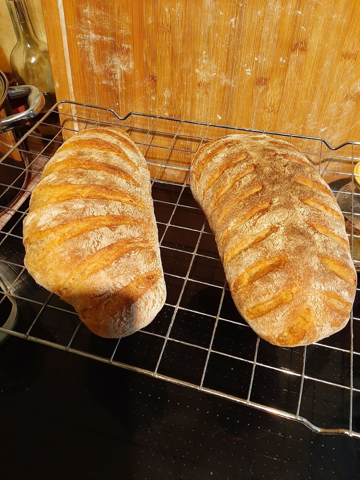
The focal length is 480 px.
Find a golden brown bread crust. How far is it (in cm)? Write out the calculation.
Position in the image: (276, 237)
Edges: (230, 136), (322, 338)
Size in pixels = √((322 - 230)² + (338 - 136)²) = 222 px
Real size ≈ 24.2 cm
Depth = focal length · real size / size in pixels = 480 · 24.2 / 222 = 52.3 cm
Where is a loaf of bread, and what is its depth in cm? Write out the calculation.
Position in the image: (97, 233)
Edges: (82, 131), (114, 337)
Size in pixels = √((114 - 82)² + (337 - 131)²) = 208 px
Real size ≈ 22.8 cm
Depth = focal length · real size / size in pixels = 480 · 22.8 / 208 = 52.6 cm
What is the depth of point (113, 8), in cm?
62.8
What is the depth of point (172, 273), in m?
0.662
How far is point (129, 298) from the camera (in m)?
0.491
